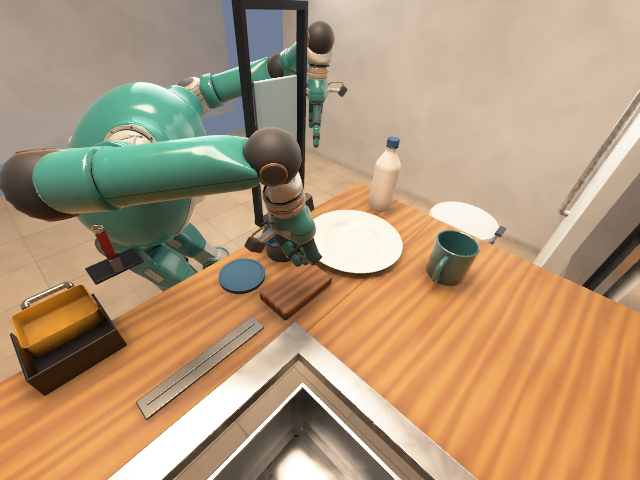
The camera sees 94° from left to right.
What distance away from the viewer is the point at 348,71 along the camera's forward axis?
2586 mm

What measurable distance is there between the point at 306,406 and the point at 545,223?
2.272m

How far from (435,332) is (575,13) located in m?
2.005

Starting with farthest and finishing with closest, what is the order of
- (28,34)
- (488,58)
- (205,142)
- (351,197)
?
(28,34), (488,58), (351,197), (205,142)

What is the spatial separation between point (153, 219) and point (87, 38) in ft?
10.359

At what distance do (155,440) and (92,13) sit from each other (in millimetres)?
3817

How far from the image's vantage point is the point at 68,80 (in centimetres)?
283.6

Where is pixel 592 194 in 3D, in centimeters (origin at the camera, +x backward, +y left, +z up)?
(-125.2, -114.5, 19.1)

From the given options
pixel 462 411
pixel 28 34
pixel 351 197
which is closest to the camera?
pixel 462 411

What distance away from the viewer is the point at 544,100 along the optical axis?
1790mm

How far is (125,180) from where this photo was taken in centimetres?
33.8

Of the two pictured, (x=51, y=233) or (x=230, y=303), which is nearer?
(x=230, y=303)

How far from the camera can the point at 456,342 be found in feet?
1.851

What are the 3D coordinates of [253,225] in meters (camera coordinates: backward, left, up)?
(-2.266, 0.506, 0.110)

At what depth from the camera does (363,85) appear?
2.549 m

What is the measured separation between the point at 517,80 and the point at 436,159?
715 millimetres

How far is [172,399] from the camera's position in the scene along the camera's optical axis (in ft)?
1.500

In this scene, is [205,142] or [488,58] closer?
[205,142]

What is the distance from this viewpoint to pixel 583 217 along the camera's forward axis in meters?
1.211

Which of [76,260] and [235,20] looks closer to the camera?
[235,20]

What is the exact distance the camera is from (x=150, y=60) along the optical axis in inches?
127.65

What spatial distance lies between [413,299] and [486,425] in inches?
9.70

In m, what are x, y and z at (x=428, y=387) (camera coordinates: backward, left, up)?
(-0.496, -0.181, -0.246)
